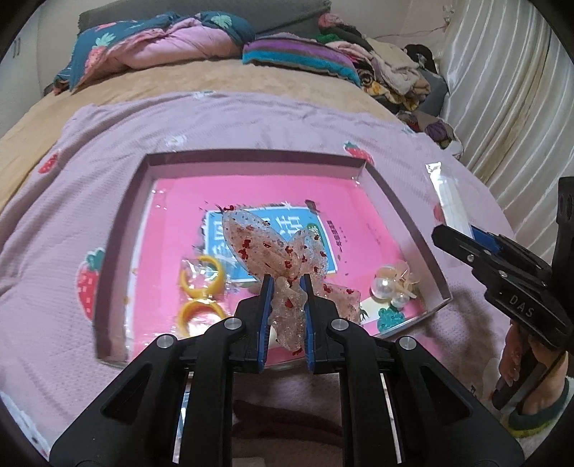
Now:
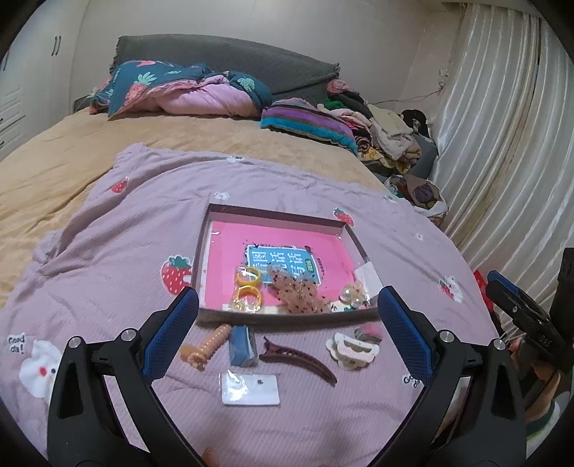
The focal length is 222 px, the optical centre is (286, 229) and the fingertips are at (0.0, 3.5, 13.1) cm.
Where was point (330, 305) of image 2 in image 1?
[357, 308]
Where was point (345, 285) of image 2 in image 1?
[379, 270]
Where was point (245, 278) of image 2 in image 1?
[197, 280]
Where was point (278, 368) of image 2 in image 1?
[267, 445]
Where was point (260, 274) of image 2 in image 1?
[225, 266]
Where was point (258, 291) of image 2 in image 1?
[217, 305]
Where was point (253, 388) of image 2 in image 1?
out of view
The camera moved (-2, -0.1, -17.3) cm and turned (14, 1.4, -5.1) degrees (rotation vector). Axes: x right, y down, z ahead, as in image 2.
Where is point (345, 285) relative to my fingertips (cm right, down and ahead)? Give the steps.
Match in image 1: (379, 270)
Lens distortion: small
Without the rotation = (379, 270) rotated by (-14, -1.4, 5.1) degrees = (373, 338)
Shift in y = 338 - 285 = 53 px
Pixels from centre = 338 - 229 = 109 px
Depth = (focal length × move down - pixels from centre × move ahead) / shift = (222 × (-0.1) - 109 × (-17.3)) / 53 = (-22.2 - (-1885.7)) / 53 = 1863.5 / 53 = 35.2 cm
Right of the camera ≈ 9.9 cm
Down from the camera ≈ 9.5 cm
From the fingertips = (right, down, depth) - fingertips = (9.9, 9.5, 35.2) - (0.0, 3.5, 13.1) = (9.9, 6.0, 22.1) cm
Between the fingers? no
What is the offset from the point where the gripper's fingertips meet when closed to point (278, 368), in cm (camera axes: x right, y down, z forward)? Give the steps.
Match in image 1: (267, 445)
Lens distortion: too large to triangulate
Depth ≈ 23.5 cm
Right of the camera ≈ -0.9 cm
Down from the camera ≈ 17.2 cm
From the fingertips = (right, down, depth) - fingertips = (-0.9, 17.2, 23.5) - (0.0, 3.5, 13.1) = (-0.9, 13.7, 10.4) cm
Between the fingers? no
